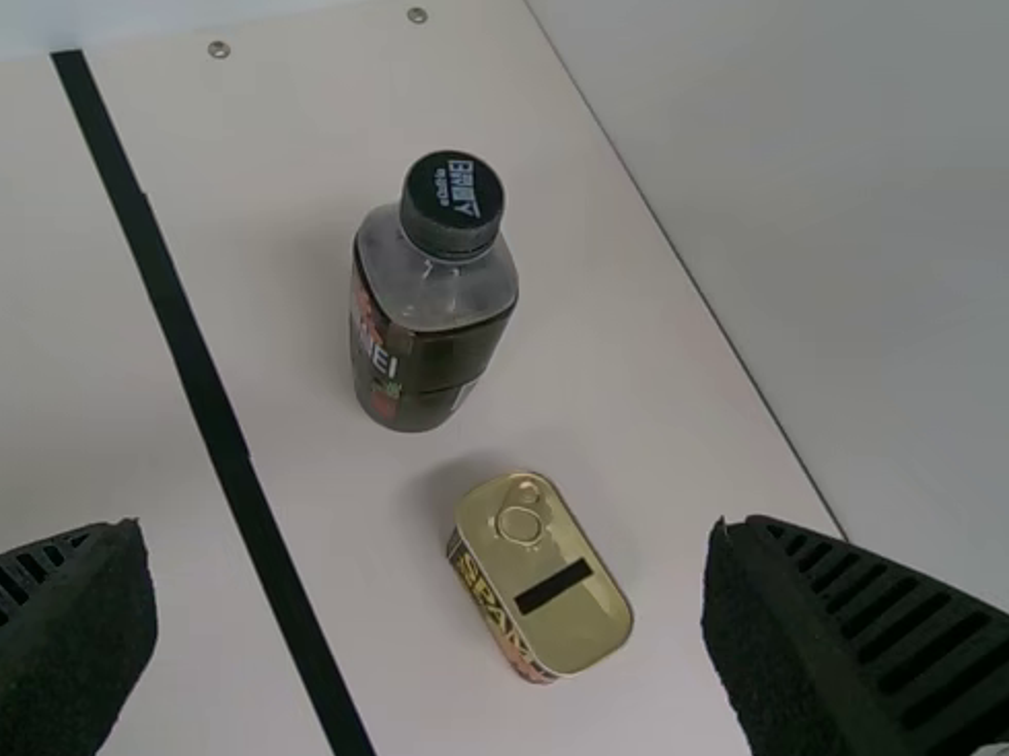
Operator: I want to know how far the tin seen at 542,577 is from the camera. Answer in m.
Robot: Along the camera's viewing axis, the tin seen at 542,577 is 0.389 metres out.
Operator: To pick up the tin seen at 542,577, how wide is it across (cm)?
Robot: A gripper closing on the tin seen at 542,577 needs an opening of about 6.3 centimetres.
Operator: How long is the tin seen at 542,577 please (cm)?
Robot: The longest side of the tin seen at 542,577 is approximately 10.2 centimetres.
